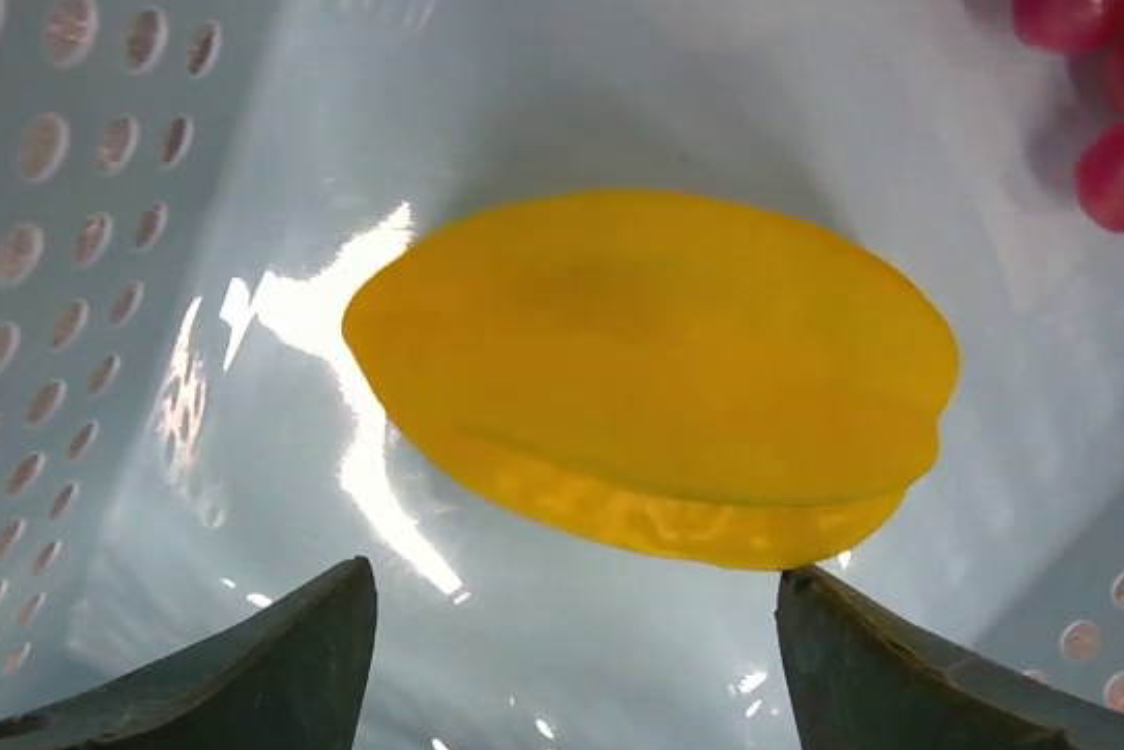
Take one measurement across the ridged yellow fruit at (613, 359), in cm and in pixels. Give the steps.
Physical span ~ 11.5 cm
Edges: (355, 299), (936, 435)
Apparent span = sqrt((936 - 355)**2 + (435 - 299)**2) = 597 px
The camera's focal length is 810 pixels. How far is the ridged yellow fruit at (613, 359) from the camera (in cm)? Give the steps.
Distance from the camera = focal length * physical span / apparent span = 810 * 11.5 / 597 = 15.6 cm
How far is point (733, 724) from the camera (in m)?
0.20
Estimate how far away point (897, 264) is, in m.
0.15
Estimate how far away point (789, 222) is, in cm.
14.7
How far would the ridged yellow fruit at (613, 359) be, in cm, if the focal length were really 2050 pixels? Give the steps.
Distance from the camera = focal length * physical span / apparent span = 2050 * 11.5 / 597 = 39.5 cm
